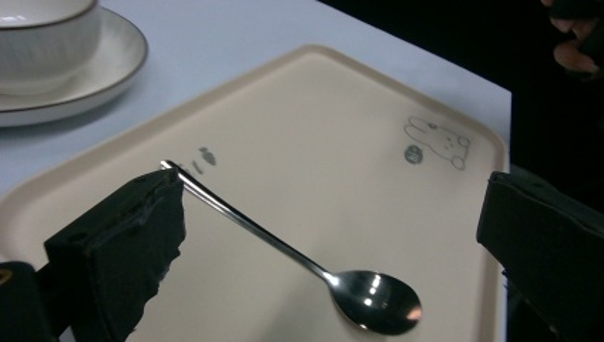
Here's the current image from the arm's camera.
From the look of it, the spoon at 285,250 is nineteen centimetres from the camera.
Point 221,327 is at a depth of fifteen centimetres.
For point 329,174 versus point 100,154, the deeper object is point 329,174.
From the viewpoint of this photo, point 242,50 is thirty-seven centimetres away.
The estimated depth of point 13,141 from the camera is twenty centimetres.
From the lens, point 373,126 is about thirty-two centimetres away.
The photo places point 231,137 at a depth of twenty-five centimetres.
